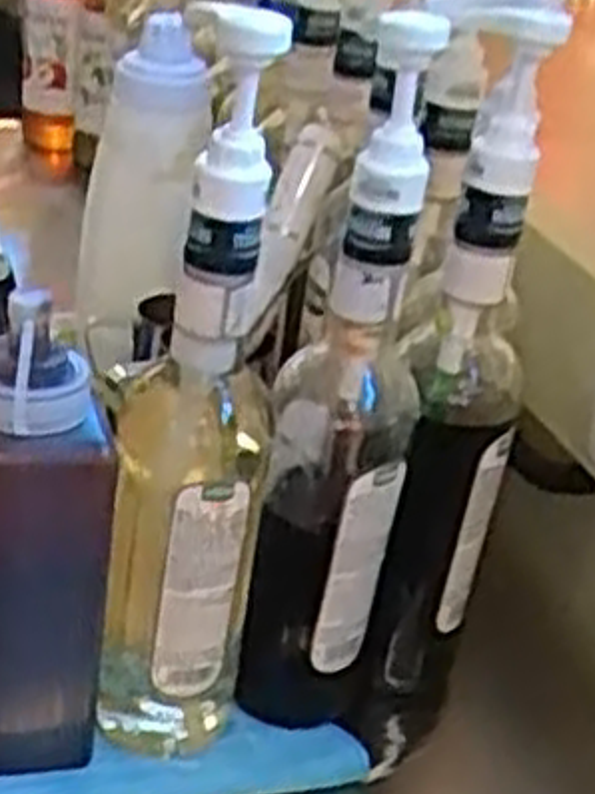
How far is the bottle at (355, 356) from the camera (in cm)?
69.4
